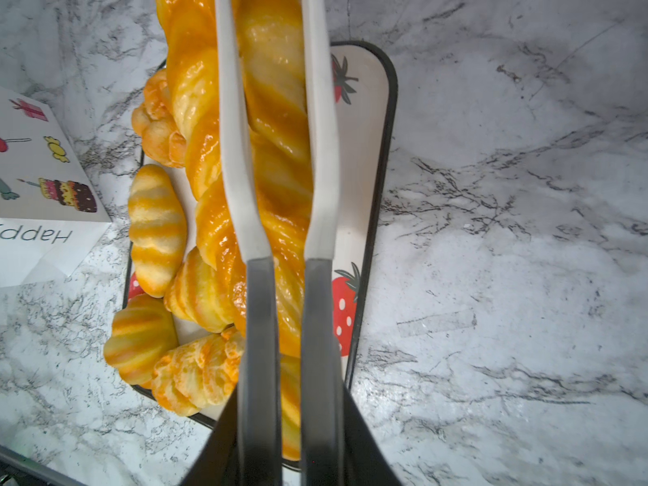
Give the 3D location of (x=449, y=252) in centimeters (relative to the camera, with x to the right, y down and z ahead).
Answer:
(9.9, 0.6, 23.1)

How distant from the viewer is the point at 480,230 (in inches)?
8.90

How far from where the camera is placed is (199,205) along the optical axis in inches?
4.91

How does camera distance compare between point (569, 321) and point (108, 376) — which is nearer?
point (569, 321)

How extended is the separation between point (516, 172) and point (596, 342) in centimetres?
12.1

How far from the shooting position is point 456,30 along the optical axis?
0.742 ft

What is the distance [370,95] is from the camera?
238 mm

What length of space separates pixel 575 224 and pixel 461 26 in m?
0.16

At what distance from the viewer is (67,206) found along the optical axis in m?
0.28

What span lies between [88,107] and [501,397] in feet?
1.77

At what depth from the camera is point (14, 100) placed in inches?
11.78

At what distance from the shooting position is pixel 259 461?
0.06 meters

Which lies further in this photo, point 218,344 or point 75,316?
point 75,316

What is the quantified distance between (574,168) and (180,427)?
16.81 inches

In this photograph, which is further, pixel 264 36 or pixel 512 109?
pixel 512 109

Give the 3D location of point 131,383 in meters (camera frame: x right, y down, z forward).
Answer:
(-0.198, 0.135, 0.262)

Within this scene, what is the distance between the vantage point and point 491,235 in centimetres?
22.4

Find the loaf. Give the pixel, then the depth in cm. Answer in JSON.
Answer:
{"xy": [274, 126], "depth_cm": 11.0}
